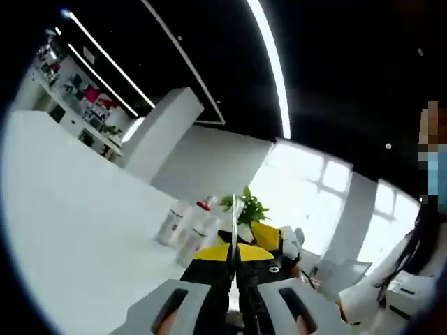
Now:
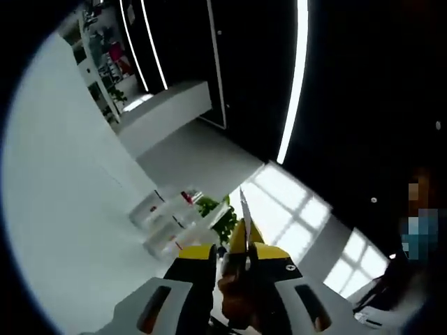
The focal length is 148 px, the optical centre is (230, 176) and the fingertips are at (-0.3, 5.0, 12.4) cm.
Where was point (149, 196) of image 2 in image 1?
[168, 216]
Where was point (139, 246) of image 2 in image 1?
[170, 263]
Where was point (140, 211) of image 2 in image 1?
[163, 231]
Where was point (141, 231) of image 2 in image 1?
[170, 248]
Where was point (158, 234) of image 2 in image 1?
[185, 247]
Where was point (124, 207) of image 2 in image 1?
[147, 231]
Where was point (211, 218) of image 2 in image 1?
[230, 218]
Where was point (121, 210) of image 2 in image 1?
[144, 235]
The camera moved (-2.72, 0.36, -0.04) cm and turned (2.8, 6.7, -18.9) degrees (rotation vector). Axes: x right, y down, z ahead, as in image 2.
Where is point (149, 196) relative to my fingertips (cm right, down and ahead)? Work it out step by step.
Match in image 1: (168, 216)
Lens distortion: too large to triangulate
Depth ~ 28.3 cm
Right of the camera ~ -17.5 cm
Down from the camera ~ 4.4 cm
From the fingertips = (right, down, depth) - fingertips = (-17.5, 4.4, 28.3) - (-0.3, 5.0, 12.4) = (-17.2, -0.6, 15.9) cm
Is that point where the fingertips would close? no
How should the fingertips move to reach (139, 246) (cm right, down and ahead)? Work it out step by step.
Match in image 1: (170, 263)
Lens distortion: too large to triangulate
Depth ~ 20.2 cm
Right of the camera ~ -16.0 cm
Down from the camera ~ 12.2 cm
From the fingertips = (right, down, depth) - fingertips = (-16.0, 12.2, 20.2) - (-0.3, 5.0, 12.4) = (-15.7, 7.2, 7.8) cm
Is that point where the fingertips would close? no
